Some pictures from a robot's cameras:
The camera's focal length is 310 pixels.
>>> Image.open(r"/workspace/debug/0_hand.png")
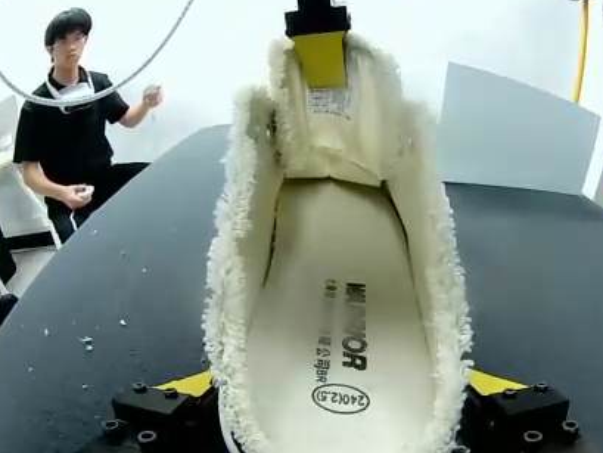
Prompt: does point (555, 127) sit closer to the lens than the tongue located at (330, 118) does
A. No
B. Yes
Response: A

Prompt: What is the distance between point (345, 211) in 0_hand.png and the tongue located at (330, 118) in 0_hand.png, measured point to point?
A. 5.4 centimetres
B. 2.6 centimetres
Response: A

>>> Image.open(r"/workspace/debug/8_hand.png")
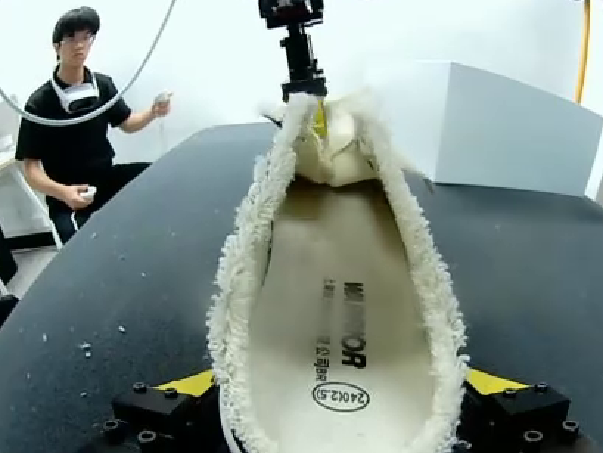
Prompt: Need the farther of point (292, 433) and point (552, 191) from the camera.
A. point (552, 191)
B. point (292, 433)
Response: A

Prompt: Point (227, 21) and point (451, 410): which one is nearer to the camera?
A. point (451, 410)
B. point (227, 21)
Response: A

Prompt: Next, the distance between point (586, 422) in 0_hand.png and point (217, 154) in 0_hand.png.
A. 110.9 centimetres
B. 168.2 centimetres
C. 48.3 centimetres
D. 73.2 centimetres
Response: C

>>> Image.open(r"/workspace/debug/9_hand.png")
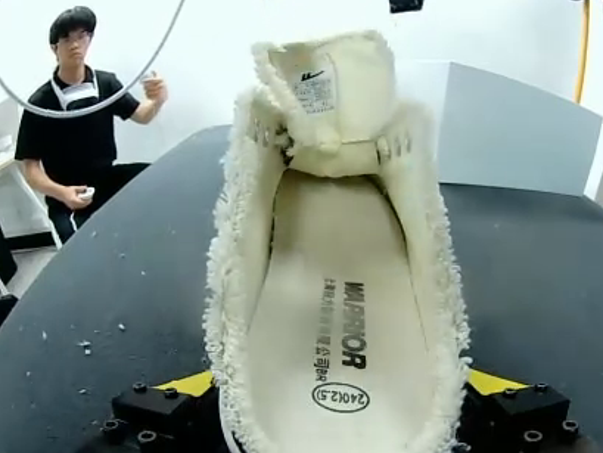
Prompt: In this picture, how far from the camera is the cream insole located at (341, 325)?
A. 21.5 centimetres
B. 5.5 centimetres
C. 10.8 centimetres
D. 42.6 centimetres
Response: C

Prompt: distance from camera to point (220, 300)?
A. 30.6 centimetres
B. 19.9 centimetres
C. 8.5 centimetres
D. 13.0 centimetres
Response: C

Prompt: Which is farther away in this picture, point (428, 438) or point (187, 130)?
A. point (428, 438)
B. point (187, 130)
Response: B

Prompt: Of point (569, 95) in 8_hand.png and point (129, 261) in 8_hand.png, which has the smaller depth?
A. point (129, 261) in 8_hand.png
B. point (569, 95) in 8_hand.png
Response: A

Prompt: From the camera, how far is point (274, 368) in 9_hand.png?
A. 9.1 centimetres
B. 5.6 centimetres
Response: A

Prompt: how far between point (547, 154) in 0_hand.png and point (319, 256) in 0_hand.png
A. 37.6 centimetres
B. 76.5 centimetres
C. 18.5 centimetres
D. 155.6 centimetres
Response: A

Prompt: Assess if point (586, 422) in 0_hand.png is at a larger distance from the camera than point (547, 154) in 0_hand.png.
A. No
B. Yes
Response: A

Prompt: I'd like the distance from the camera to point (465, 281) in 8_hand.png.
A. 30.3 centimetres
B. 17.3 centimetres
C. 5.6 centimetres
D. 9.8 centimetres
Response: B

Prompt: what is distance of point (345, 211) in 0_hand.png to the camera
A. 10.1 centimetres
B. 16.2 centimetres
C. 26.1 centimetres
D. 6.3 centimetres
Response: B

